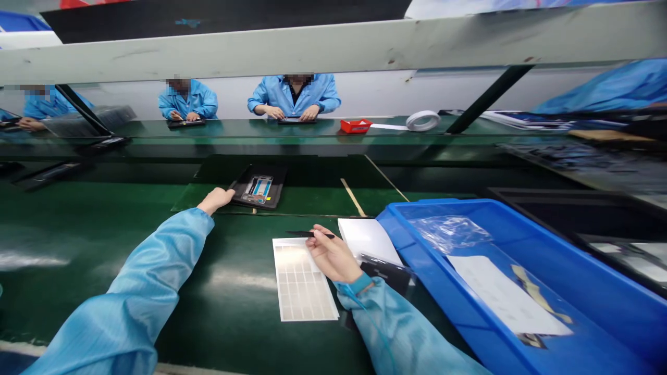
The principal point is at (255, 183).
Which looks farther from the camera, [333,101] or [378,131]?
[333,101]

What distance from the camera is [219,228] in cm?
46.3

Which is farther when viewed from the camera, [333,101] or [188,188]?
[333,101]

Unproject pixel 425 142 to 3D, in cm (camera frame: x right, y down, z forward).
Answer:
(96.0, -31.1, 93.2)

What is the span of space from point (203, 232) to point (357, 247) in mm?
347

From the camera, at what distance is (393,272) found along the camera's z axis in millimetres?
326

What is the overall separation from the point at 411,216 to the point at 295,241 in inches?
12.42

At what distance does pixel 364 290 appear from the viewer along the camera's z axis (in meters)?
0.280

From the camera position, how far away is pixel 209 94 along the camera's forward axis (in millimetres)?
1210

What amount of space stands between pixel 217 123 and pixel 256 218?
1255 millimetres

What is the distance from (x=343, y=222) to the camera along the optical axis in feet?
1.439

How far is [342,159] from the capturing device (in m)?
0.674

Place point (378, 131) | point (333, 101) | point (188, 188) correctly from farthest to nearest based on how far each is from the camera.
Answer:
1. point (333, 101)
2. point (378, 131)
3. point (188, 188)

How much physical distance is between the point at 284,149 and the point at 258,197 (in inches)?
44.64

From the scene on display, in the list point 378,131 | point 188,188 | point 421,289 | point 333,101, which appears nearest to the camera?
point 421,289

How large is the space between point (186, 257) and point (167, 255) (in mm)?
45

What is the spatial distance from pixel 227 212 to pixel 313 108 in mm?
1006

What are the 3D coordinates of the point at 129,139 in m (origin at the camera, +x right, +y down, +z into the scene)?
(-0.794, -0.368, 1.032)

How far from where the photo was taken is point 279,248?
0.387m

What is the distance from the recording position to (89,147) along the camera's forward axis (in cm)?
88.3

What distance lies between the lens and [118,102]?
1.689 m

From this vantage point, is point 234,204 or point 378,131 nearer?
point 234,204

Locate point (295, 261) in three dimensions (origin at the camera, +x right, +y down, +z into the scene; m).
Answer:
(0.086, 0.228, 0.365)
